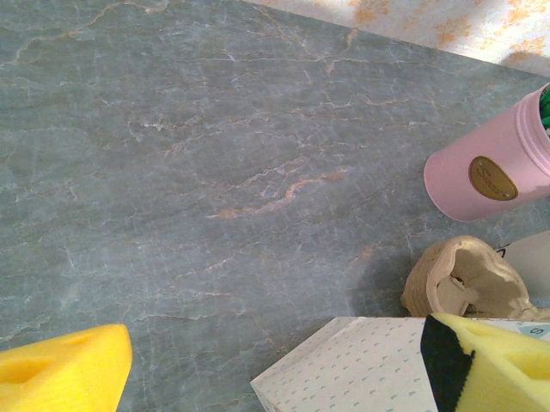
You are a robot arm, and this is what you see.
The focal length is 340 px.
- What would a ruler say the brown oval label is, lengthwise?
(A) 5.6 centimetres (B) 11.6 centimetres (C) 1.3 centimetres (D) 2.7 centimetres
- A
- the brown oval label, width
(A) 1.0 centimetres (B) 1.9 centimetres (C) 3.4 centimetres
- C
